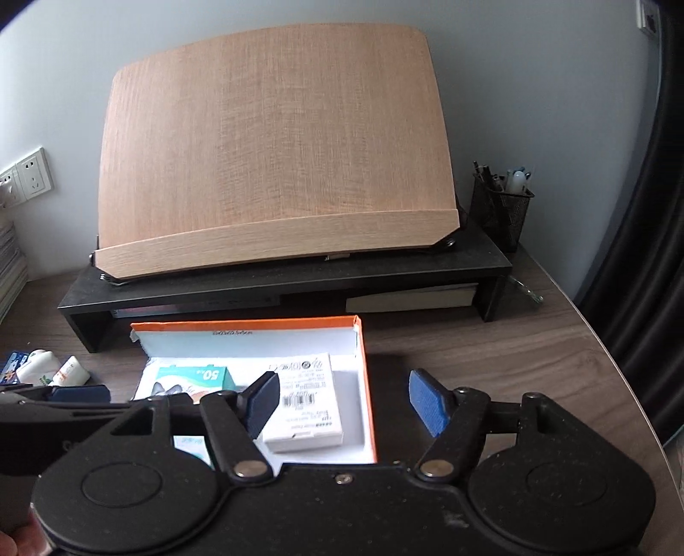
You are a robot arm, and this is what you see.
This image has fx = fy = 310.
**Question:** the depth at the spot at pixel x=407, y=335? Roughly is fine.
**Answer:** 316 millimetres

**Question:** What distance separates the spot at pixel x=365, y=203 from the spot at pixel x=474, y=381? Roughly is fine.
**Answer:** 195 millimetres

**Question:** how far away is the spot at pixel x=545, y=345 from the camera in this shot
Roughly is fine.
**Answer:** 297 millimetres

